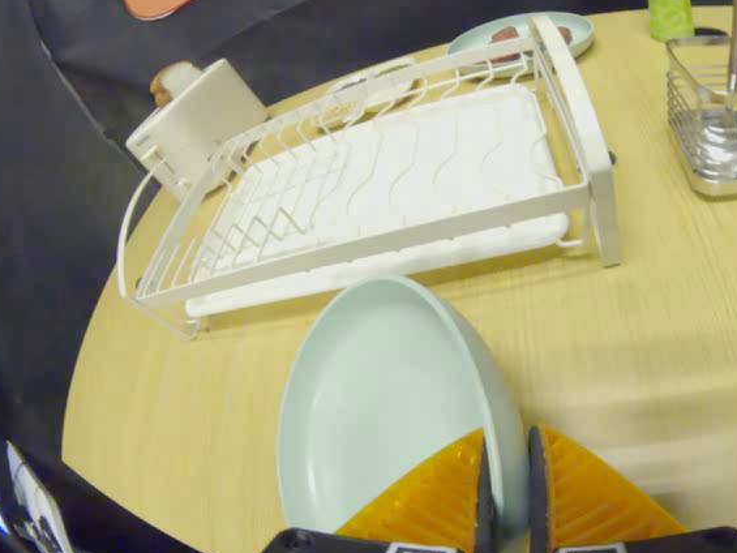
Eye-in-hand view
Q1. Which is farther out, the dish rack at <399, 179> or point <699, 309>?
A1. dish rack at <399, 179>

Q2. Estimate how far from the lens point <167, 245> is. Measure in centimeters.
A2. 40.0

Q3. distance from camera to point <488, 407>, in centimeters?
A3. 11.9

